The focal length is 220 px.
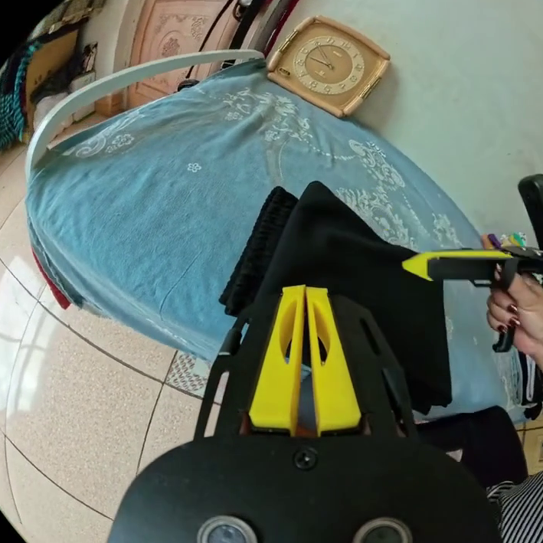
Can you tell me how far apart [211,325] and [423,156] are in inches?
49.08

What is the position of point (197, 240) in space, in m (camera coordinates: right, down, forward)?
(-0.106, -0.045, 0.301)

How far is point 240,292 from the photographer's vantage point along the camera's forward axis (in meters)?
0.247

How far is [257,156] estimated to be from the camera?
0.438 meters

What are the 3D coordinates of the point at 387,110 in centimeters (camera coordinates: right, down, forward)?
(51.6, -79.7, 77.8)

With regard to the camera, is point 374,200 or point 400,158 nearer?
point 374,200

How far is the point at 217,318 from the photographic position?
28.2 cm

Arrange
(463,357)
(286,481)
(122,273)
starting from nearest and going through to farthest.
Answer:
(286,481) < (122,273) < (463,357)

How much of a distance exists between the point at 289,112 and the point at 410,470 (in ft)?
2.755

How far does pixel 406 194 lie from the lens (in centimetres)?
66.5

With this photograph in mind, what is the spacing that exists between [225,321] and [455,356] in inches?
21.77

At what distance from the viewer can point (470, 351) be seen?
0.419 m

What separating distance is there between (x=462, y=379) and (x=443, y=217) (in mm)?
710

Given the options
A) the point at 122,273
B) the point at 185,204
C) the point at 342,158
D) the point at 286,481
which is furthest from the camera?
the point at 342,158

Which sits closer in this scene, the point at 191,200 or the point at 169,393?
the point at 191,200

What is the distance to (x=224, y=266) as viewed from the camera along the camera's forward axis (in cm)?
30.0

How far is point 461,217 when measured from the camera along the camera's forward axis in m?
0.901

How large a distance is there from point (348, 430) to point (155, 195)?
367 millimetres

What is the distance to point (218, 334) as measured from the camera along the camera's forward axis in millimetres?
284

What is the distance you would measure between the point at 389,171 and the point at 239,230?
27.10 inches

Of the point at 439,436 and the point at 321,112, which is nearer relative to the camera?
the point at 439,436

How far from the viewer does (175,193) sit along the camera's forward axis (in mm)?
321

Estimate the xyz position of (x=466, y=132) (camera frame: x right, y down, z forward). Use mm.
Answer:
(903, -733, 642)
